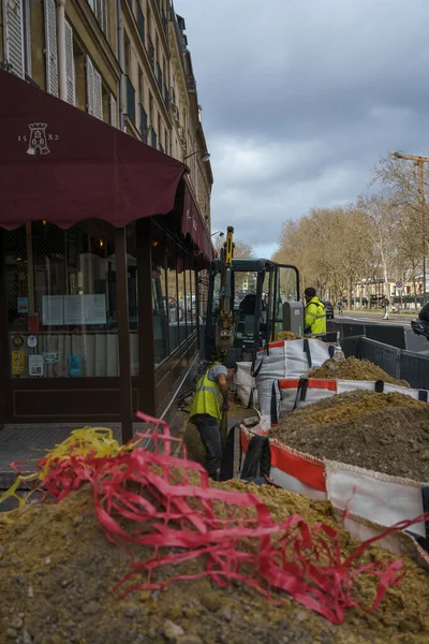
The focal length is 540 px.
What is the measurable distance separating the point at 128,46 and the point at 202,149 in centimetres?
3672

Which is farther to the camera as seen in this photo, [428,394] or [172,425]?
[172,425]

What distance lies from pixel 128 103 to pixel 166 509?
16149 millimetres

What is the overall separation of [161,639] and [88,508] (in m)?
0.55

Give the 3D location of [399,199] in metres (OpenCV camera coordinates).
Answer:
(13.64, -9.06, 40.00)

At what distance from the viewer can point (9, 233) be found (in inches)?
260

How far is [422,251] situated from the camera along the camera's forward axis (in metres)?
46.2

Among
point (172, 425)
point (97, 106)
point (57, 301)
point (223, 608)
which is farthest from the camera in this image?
point (97, 106)

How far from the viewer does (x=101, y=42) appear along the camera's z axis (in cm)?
1243

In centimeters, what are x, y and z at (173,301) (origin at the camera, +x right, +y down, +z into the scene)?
(-75, -38, 991)

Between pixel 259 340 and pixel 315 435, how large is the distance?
8.94m

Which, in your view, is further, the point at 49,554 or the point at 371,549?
the point at 371,549

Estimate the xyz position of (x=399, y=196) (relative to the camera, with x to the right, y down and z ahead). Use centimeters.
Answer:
(1362, -920, 3994)

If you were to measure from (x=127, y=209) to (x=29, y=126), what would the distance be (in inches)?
47.2

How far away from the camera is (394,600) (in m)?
1.86

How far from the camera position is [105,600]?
162cm

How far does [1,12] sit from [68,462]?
734cm

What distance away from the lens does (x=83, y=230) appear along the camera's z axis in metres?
6.84

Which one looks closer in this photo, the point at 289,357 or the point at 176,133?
the point at 289,357

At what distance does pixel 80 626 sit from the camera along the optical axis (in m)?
1.57

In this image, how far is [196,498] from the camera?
188 centimetres

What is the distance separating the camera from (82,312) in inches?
267

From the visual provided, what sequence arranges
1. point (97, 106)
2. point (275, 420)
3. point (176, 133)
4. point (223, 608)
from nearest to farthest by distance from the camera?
point (223, 608), point (275, 420), point (97, 106), point (176, 133)
